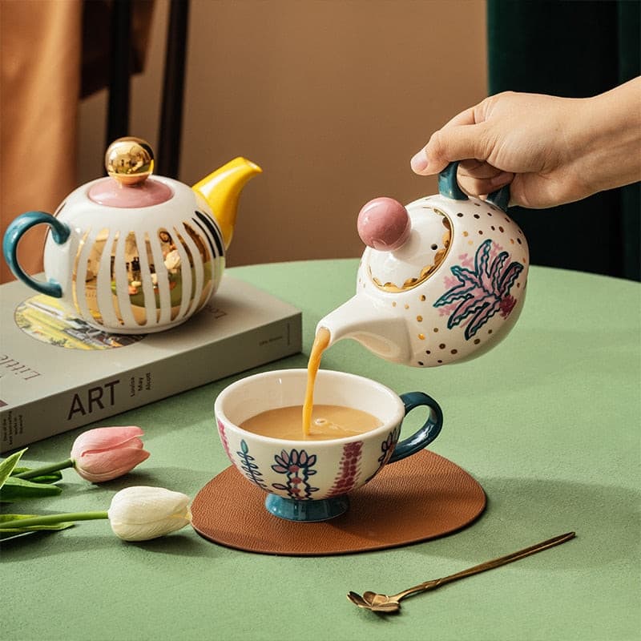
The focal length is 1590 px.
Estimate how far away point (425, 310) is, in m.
0.954
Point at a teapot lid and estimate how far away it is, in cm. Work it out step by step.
Pixel: (403, 242)
Opposite edges: (384, 291), (421, 199)
Apparent size = sqrt((421 - 384)^2 + (291 - 199)^2) = 99 px
True size: about 6.0 cm
Depth = focal length * true size / apparent size = 1590 * 6.0 / 99 = 96.4 cm
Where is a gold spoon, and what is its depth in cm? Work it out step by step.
Pixel: (430, 585)
Opposite edges: (358, 606), (574, 535)
Apparent size = sqrt((574 - 358)^2 + (606 - 535)^2) = 227 px
True size: about 12.6 cm
Depth = focal length * true size / apparent size = 1590 * 12.6 / 227 = 88.3 cm
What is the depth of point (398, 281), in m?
0.957
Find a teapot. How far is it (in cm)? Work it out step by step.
Pixel: (435, 276)
Opposite edges: (328, 345), (509, 199)
Apparent size = sqrt((509 - 328)^2 + (345 - 199)^2) = 233 px
True size: about 14.0 cm
Depth = focal length * true size / apparent size = 1590 * 14.0 / 233 = 95.5 cm
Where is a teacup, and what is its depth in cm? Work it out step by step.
Pixel: (318, 461)
Opposite edges: (223, 446), (440, 430)
Apparent size = sqrt((440 - 223)^2 + (446 - 430)^2) = 218 px
True size: about 12.9 cm
Depth = focal length * true size / apparent size = 1590 * 12.9 / 218 = 94.1 cm
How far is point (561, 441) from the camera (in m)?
1.071
